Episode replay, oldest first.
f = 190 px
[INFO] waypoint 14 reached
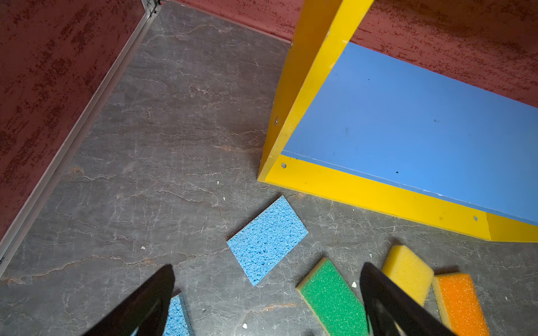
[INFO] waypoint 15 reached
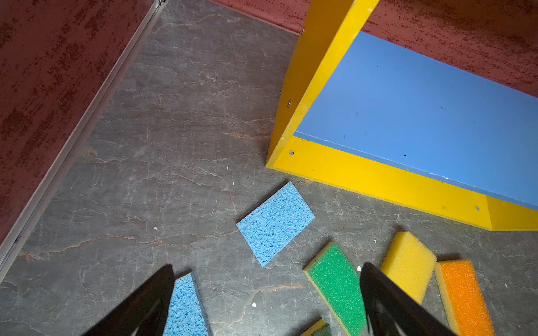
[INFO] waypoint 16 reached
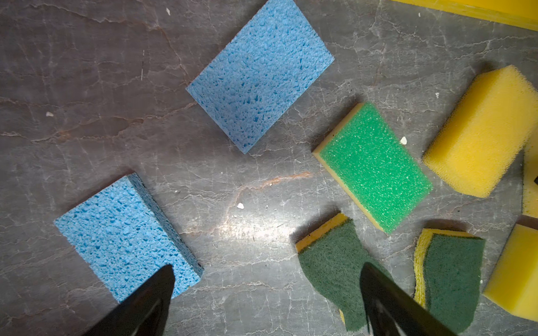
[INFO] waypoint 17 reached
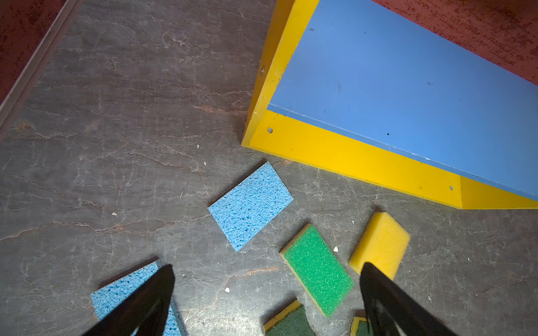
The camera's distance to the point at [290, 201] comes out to 31.8cm.
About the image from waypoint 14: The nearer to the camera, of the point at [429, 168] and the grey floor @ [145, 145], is the point at [429, 168].
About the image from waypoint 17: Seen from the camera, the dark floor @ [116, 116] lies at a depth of 28.8cm.
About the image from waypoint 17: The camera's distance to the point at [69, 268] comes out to 23.9cm.
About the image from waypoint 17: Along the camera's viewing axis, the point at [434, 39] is 28.8cm out.
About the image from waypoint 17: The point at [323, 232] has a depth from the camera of 33.6cm.
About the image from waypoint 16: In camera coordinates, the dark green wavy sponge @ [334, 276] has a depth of 19.6cm.
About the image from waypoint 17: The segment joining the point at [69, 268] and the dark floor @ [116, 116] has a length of 20.0cm.
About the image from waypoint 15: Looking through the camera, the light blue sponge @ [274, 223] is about 32.2cm away.
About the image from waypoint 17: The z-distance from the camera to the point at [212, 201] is 30.0cm.
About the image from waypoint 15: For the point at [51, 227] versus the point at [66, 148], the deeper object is the point at [66, 148].
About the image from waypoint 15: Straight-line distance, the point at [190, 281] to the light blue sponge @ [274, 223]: 14.7cm.
